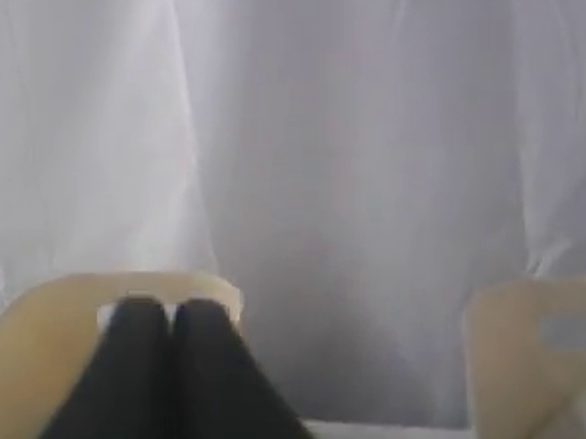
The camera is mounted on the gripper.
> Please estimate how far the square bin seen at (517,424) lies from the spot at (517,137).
193 mm.
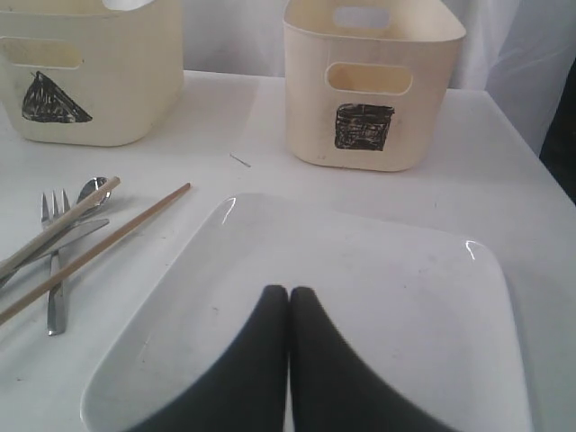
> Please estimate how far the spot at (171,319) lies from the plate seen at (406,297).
163 mm.
